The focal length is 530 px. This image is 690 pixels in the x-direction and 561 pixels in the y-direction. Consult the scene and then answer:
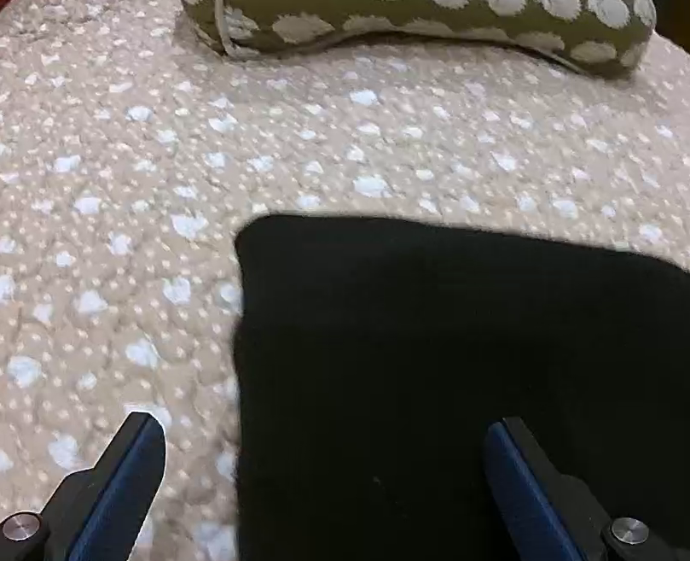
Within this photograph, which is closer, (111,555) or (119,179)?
(111,555)

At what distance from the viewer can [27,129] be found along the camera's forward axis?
280 millimetres

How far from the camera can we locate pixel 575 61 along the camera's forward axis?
0.406m

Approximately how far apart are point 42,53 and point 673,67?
66.9 cm

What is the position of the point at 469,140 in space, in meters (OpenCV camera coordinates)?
(0.077, -0.086, 0.309)

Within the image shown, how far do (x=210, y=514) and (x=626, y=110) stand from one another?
42.2 cm

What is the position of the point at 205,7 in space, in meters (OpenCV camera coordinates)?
(-0.098, -0.198, 0.334)

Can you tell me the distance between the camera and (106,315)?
19.4 centimetres

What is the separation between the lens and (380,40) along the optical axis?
39.3cm

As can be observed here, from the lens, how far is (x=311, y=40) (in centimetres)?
35.8

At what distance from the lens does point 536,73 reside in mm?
387

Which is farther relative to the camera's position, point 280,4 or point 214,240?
point 280,4

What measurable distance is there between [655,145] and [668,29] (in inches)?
127.99

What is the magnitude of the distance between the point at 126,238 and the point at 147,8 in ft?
1.066

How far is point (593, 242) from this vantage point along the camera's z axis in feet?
0.853

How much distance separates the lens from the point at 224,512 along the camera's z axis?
0.153 meters

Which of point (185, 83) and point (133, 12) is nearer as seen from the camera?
point (185, 83)

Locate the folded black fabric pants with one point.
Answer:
(484,438)
